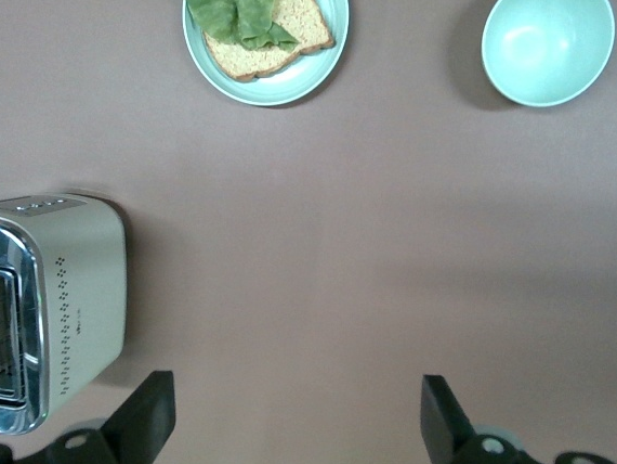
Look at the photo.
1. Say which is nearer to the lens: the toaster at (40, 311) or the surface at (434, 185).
the toaster at (40, 311)
